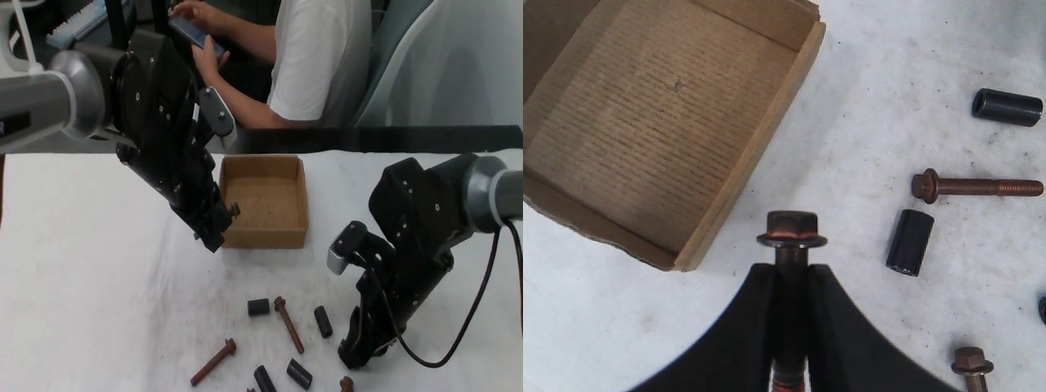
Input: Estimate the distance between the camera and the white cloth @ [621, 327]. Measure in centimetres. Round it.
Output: 22 centimetres
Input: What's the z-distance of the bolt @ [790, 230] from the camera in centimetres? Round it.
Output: 11 centimetres
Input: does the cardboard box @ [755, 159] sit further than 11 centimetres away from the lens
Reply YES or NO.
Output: YES
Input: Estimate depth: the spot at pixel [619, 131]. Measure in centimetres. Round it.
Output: 24 centimetres
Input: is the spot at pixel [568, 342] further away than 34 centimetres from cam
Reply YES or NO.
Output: NO
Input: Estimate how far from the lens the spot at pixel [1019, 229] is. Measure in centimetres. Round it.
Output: 23 centimetres
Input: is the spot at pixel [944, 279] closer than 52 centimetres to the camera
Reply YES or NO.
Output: YES
